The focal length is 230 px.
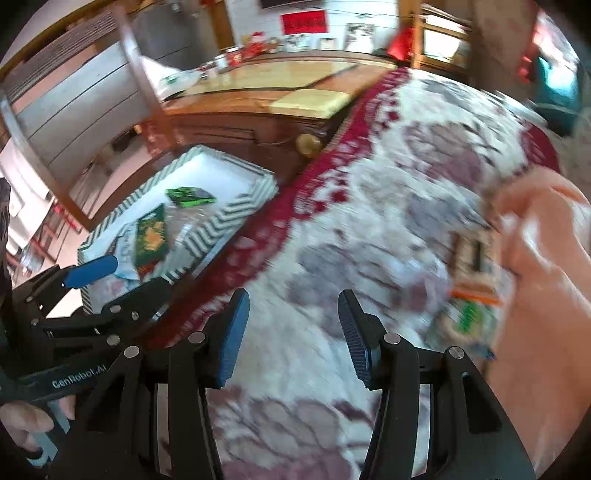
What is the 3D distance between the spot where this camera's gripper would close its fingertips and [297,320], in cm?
9.6

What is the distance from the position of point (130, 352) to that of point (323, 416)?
0.571ft

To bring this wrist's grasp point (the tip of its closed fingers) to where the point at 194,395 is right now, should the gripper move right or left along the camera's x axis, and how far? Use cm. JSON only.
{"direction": "left", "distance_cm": 2.9}

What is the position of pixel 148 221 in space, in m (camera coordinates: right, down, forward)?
(-0.197, -0.027, 0.265)

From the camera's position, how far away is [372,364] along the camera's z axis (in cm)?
6.8

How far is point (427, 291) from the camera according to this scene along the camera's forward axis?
0.571 ft

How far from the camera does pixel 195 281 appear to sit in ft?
0.879

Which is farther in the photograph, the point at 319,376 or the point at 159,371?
the point at 319,376

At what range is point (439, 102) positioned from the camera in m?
0.327

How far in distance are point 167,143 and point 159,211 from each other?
0.342 metres

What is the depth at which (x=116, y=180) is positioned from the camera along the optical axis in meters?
1.389

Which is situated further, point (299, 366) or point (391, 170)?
point (391, 170)

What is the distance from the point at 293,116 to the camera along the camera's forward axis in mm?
532

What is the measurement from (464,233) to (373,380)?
0.269 m

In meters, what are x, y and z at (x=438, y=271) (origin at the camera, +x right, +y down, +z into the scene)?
(0.135, 0.027, 0.179)

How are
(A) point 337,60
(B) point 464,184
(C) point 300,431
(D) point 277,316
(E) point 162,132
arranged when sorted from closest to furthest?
(C) point 300,431 < (D) point 277,316 < (B) point 464,184 < (E) point 162,132 < (A) point 337,60

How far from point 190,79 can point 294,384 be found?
148.0cm

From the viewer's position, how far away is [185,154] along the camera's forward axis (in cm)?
38.6

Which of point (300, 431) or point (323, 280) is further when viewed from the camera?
point (323, 280)

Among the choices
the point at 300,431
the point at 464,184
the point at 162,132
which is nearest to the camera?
the point at 300,431

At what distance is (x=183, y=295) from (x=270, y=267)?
120 millimetres

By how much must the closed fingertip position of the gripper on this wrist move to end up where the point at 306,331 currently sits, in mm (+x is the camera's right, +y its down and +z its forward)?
(12, 50, 79)

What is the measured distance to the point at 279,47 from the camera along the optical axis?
158.1 cm

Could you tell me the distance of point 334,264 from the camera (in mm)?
247

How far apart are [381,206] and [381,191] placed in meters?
0.031

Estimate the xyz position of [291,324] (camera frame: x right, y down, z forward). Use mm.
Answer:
(-1, 82, 215)

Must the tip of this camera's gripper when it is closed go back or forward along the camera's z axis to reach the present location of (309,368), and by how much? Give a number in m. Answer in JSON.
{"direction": "forward", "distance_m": 0.058}
